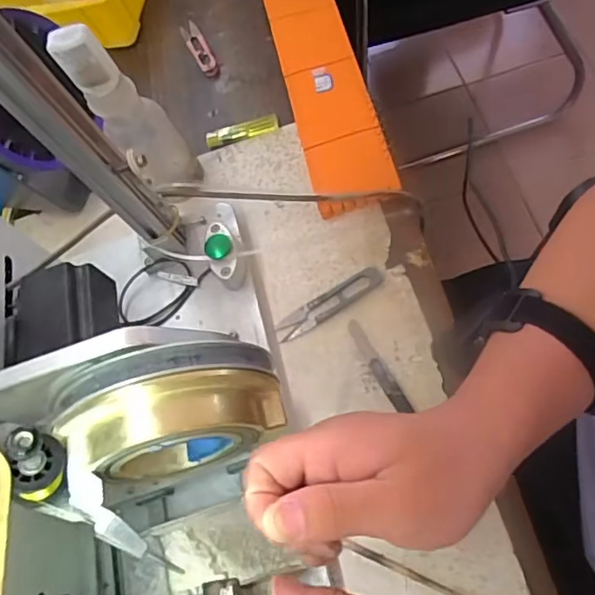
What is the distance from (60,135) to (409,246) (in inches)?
11.56

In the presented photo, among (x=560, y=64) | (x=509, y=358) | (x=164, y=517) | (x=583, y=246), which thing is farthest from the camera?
(x=560, y=64)

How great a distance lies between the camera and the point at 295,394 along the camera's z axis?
0.471 meters

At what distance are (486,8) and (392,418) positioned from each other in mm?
906

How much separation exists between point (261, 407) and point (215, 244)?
0.196 metres

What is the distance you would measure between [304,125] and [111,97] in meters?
0.190

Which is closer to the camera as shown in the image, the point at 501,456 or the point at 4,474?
the point at 4,474

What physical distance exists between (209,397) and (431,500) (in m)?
0.121

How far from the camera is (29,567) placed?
399 mm

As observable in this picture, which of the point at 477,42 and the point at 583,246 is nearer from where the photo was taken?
the point at 583,246

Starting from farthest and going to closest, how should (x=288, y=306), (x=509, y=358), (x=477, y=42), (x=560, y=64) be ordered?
(x=477, y=42) > (x=560, y=64) > (x=288, y=306) > (x=509, y=358)

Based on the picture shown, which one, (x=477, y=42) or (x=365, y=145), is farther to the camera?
(x=477, y=42)

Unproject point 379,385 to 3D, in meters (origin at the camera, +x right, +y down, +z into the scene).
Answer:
(0.068, 0.069, 0.454)

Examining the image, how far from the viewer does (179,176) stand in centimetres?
53.7

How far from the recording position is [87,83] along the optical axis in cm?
44.1

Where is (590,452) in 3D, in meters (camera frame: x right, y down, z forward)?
(0.223, 0.115, 0.418)

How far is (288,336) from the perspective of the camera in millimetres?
489

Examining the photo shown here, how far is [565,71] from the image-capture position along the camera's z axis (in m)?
1.263

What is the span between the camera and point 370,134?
534mm

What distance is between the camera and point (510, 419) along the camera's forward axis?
30.4 cm

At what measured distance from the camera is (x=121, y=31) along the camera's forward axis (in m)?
0.652

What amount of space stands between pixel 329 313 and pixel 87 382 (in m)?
0.240

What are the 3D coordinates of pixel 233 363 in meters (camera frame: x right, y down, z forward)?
(-0.032, 0.033, 0.300)
